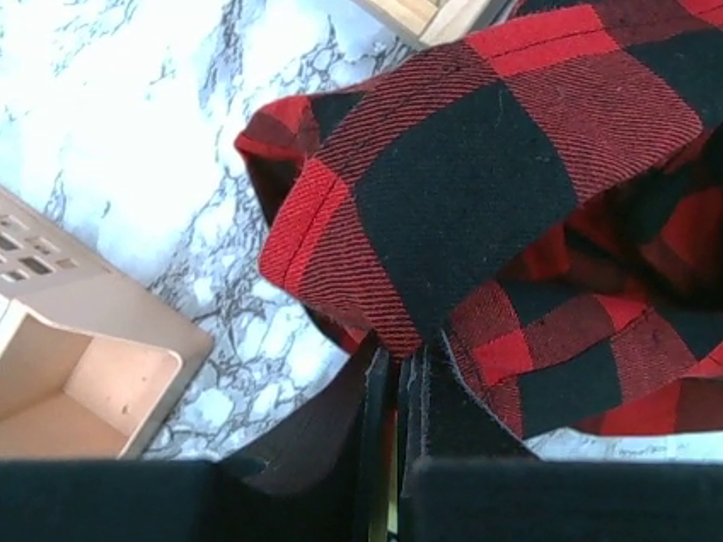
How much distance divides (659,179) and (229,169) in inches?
9.04

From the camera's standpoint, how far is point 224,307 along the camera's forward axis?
39.1cm

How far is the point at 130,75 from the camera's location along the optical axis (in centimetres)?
38.2

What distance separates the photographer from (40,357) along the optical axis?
35.8cm

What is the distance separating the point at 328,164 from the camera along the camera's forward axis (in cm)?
13.0

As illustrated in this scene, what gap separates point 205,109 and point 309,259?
271 mm

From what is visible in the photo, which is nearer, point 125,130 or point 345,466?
point 345,466

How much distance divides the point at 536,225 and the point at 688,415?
0.275 metres

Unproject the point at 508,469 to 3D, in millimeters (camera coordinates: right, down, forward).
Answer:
(7, 10, 33)

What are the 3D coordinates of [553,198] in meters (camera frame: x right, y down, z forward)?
(0.038, -0.014, 0.128)

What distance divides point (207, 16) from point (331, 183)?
0.280m

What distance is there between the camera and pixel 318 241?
130 mm

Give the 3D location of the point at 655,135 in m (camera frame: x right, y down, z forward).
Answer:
(0.061, -0.028, 0.133)

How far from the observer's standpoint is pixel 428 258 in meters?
0.127

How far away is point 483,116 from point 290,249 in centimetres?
4.6

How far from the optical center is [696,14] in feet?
0.539

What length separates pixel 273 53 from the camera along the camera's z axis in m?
0.366

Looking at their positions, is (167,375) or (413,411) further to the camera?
(167,375)

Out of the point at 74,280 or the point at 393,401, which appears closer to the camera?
the point at 393,401

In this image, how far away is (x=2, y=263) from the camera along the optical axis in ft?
1.112

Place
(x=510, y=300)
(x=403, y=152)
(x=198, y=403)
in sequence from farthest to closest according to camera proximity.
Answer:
(x=198, y=403) → (x=510, y=300) → (x=403, y=152)

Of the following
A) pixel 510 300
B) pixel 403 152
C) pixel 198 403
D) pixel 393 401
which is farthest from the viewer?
pixel 198 403

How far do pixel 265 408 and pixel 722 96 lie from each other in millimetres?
312
